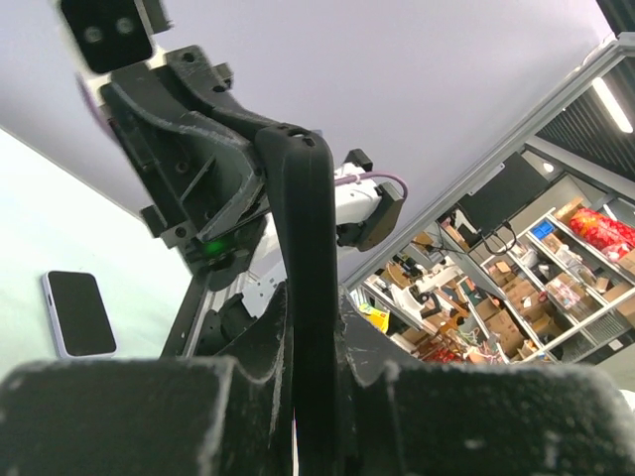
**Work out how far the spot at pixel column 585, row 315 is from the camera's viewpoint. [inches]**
159.8 in

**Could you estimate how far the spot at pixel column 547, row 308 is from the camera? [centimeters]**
428.1 cm

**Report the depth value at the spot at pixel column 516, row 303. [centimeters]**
448.9 cm

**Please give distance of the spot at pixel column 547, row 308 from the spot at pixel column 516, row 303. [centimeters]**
32.0 cm

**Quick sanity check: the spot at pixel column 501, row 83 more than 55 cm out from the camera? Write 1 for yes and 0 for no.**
1

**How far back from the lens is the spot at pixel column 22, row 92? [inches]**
29.4 in

